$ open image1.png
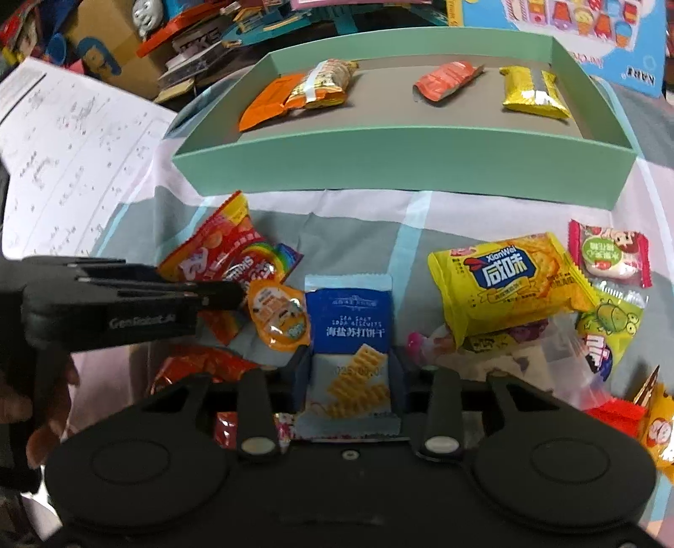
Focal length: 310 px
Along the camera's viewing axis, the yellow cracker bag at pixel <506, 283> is six inches out.
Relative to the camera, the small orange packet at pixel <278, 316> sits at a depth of seven inches.
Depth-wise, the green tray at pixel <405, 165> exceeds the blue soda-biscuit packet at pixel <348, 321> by two inches.
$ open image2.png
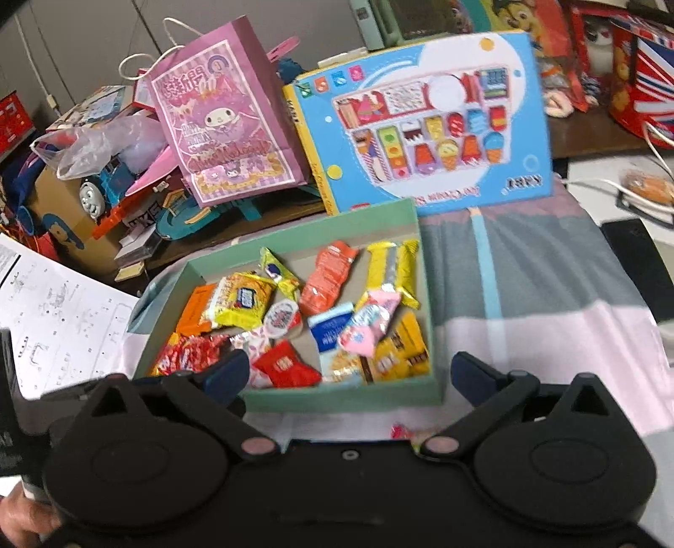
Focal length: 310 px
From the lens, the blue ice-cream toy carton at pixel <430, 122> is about fourteen inches away.
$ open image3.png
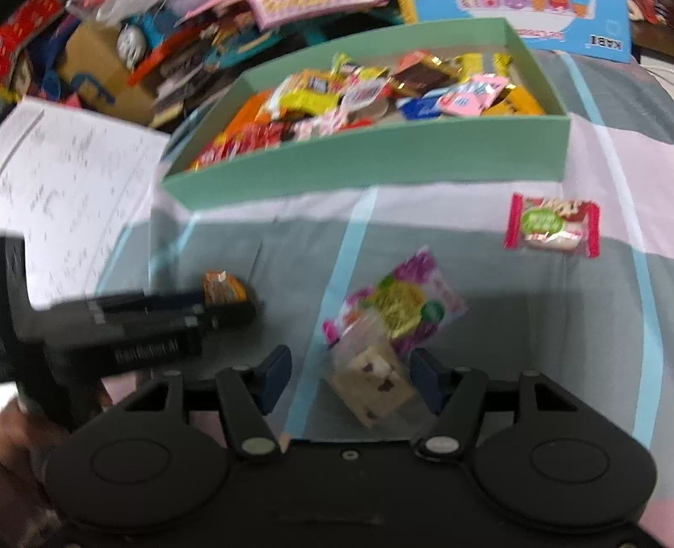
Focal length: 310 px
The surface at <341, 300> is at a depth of eight inches.
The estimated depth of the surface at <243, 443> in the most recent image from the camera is two inches.
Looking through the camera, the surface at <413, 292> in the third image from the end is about seven inches away.
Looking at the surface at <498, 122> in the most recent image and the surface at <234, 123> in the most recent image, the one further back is the surface at <234, 123> in the most recent image.
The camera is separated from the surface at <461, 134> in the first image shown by seven inches.
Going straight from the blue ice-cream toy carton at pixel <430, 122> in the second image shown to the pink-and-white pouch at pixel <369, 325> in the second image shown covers ten inches.
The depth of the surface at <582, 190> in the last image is seven inches.
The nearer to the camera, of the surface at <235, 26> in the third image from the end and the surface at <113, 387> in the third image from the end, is the surface at <113, 387> in the third image from the end.
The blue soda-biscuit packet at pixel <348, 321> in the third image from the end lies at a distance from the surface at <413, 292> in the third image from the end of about two inches.
